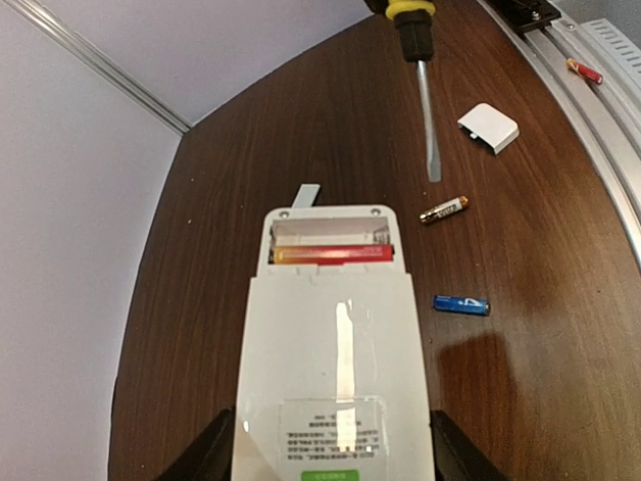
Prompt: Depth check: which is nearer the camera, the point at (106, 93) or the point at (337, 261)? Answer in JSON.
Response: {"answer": "point at (337, 261)"}

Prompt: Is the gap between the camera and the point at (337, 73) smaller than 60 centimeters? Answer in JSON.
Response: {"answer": true}

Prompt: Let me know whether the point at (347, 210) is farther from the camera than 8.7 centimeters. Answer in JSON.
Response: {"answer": true}

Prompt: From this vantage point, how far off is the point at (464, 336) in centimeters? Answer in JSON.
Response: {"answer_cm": 22.8}

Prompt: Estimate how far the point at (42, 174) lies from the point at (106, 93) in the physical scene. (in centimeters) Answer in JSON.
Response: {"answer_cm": 27.3}

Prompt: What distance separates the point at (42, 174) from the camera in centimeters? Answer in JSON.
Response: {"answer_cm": 50.0}

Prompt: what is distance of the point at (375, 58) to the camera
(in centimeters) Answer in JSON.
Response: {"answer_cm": 45.8}

